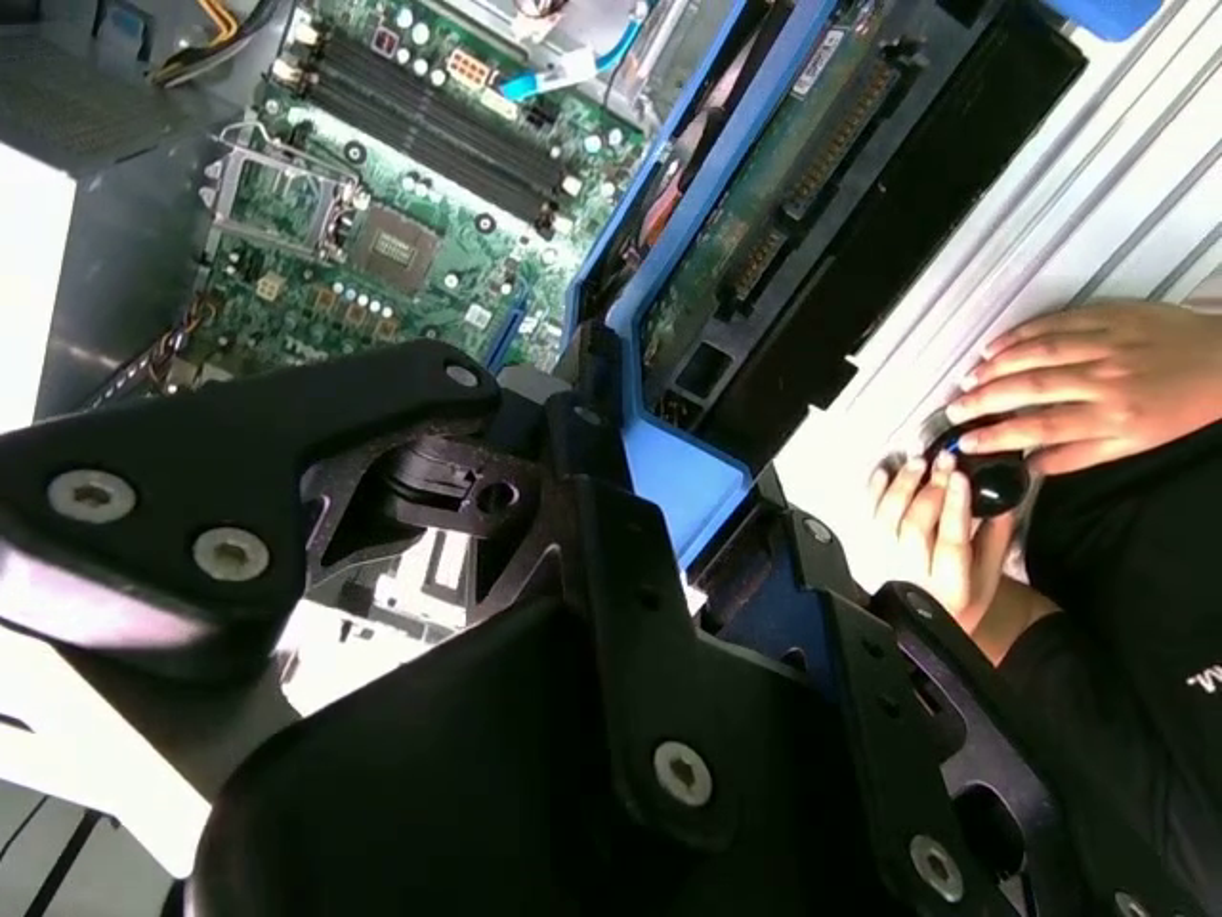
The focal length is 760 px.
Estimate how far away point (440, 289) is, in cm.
43.0
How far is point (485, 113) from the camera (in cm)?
37.9
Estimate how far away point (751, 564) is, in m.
0.13
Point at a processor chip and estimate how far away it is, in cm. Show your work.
Location: (396, 249)
Edges: (359, 233), (428, 265)
Size in pixels = sqrt((428 - 359)**2 + (265 - 233)**2) = 76 px
Real size ~ 4.0 cm
Depth = focal length * real size / size in pixels = 760 * 4.0 / 76 = 40.0 cm
